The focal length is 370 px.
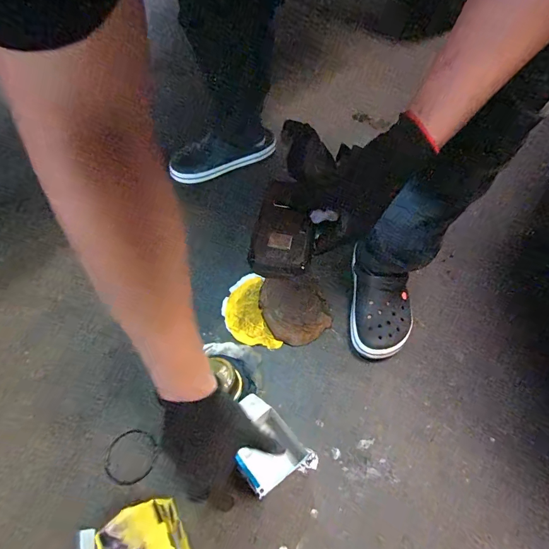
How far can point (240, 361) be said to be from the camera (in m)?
0.716

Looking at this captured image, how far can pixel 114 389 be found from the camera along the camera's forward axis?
0.713 meters

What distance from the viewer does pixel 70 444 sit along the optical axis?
0.651 metres

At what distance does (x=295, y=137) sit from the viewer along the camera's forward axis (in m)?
0.373

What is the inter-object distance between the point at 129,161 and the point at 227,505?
1.347 feet

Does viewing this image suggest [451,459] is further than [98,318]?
No

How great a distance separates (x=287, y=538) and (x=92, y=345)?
1.670ft

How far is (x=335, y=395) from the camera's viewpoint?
696mm

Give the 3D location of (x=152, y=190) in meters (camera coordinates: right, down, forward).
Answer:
(-0.099, -0.068, 0.309)

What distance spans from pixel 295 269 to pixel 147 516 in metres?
0.418

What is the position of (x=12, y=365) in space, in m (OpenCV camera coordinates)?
(-0.510, 0.179, 0.738)

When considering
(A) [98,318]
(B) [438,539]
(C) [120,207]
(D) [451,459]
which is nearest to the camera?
(C) [120,207]

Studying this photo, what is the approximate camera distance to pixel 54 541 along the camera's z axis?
0.580 m

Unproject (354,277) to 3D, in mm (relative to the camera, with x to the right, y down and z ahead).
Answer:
(169, 7, 767)

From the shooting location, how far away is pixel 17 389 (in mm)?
694

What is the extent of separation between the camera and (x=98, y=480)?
618 millimetres

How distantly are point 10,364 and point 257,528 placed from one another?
0.564 m

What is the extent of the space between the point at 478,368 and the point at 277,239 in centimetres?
58.9

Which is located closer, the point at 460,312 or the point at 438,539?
the point at 438,539

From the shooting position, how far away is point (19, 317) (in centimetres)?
78.2

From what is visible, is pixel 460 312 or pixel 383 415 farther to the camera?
pixel 460 312

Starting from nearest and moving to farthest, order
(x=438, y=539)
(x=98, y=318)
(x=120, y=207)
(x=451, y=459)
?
(x=120, y=207), (x=438, y=539), (x=451, y=459), (x=98, y=318)

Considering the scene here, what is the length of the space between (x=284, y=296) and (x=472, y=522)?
512 millimetres
